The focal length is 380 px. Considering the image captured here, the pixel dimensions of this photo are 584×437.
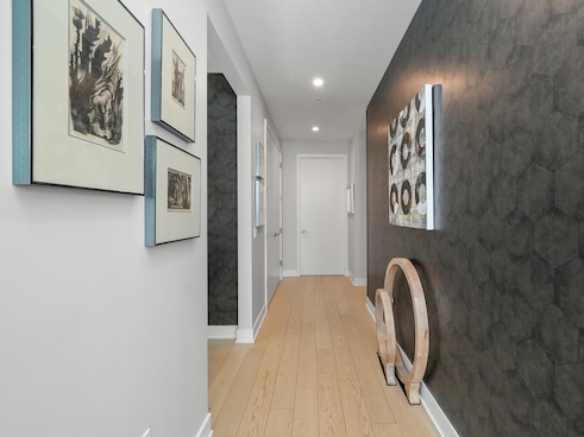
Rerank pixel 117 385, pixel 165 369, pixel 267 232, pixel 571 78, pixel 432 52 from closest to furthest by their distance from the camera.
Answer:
pixel 571 78 → pixel 117 385 → pixel 165 369 → pixel 432 52 → pixel 267 232

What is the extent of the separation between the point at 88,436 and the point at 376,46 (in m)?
2.90

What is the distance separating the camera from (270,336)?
11.6 feet

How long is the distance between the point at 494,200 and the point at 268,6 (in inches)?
72.5

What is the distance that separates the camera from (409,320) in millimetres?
2627

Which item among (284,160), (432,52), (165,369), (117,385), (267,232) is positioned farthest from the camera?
(284,160)

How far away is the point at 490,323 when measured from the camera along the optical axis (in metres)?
1.42

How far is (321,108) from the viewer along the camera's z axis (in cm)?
456

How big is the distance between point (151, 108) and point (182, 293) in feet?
2.58

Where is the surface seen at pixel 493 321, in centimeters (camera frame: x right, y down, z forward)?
(78, 40, 140)

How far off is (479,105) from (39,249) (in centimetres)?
154

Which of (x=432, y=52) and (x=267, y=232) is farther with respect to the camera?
(x=267, y=232)

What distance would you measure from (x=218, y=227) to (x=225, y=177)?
1.51ft

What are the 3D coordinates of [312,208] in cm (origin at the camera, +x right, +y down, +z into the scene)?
(38, -18, 667)

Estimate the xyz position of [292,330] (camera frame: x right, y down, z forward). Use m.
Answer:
(0.01, 1.09, 3.69)

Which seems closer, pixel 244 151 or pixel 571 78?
pixel 571 78

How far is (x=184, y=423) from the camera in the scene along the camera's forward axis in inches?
66.4

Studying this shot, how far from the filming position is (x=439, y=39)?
1.93 meters

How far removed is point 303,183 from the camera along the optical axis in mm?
6668

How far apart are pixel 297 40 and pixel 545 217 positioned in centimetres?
231

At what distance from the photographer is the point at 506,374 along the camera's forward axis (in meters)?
1.31

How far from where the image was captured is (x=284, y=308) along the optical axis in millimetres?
4553
